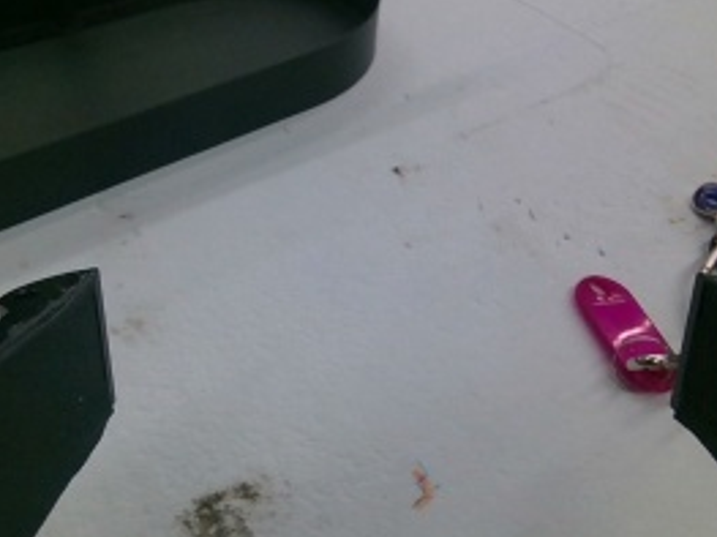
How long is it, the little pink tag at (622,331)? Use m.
Roughly 0.047 m.

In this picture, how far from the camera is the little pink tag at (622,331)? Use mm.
Roughly 196 mm.

